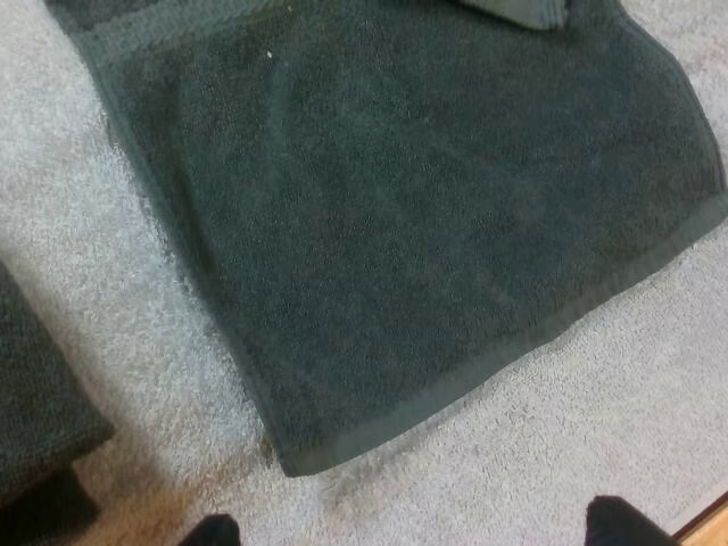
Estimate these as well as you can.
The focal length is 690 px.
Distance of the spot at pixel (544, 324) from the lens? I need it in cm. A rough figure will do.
34 cm

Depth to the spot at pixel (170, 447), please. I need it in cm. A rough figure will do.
30 cm

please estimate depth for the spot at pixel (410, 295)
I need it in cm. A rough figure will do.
32 cm

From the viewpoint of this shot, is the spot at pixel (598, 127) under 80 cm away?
yes

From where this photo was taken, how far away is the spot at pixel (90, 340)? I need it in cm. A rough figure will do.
30 cm

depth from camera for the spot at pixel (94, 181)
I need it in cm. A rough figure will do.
30 cm

